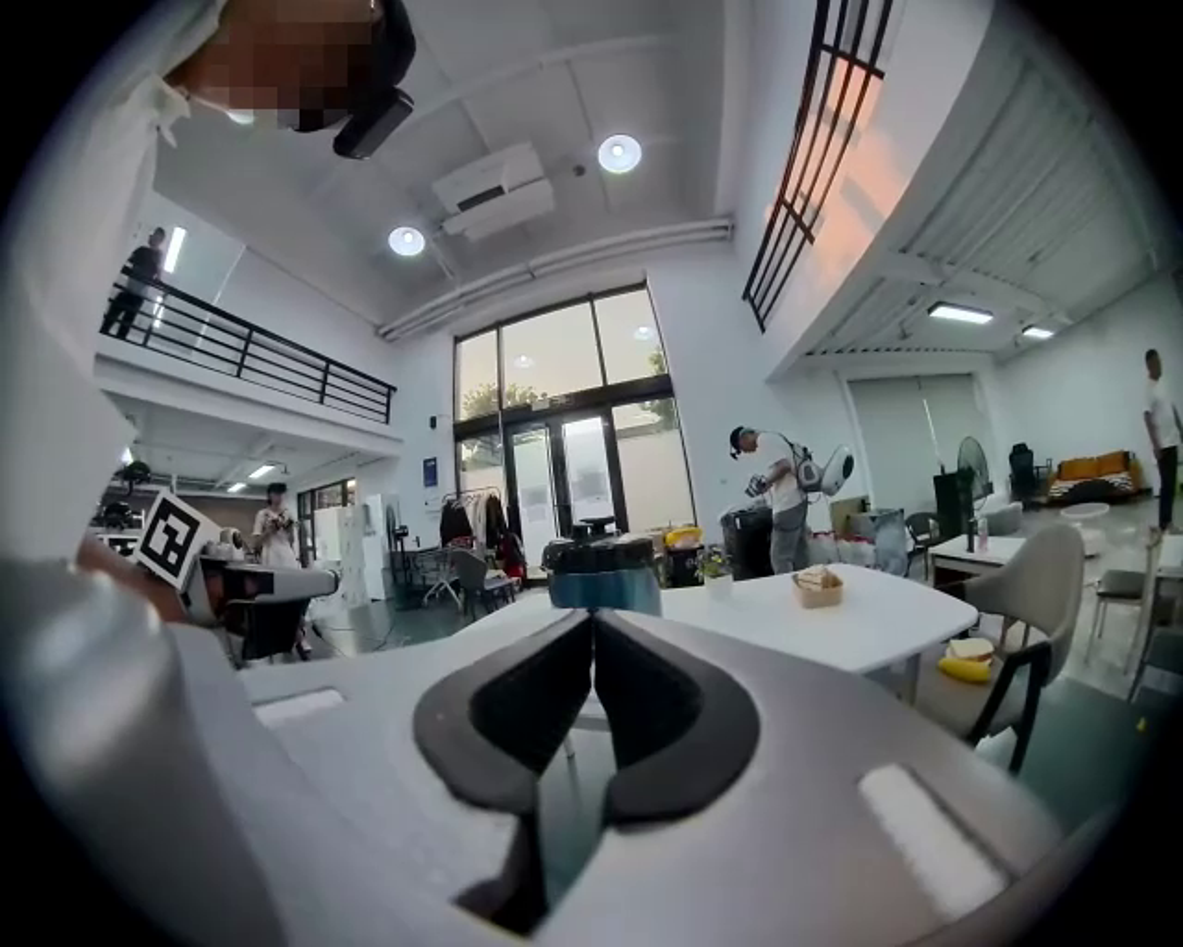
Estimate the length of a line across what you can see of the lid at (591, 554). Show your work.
True span ≈ 21.8 cm
Opposite edges: (544, 558), (652, 551)
Apparent span = √((652 − 544)² + (558 − 551)²) = 108 px
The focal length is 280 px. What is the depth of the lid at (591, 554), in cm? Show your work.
Distance = focal length × true span / apparent span = 280 × 21.8 / 108 = 56.5 cm
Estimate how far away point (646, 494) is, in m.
3.584
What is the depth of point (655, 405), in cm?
368.7
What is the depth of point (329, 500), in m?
4.801
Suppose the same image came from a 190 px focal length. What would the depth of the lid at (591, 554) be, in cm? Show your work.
Distance = focal length × true span / apparent span = 190 × 21.8 / 108 = 38.4 cm
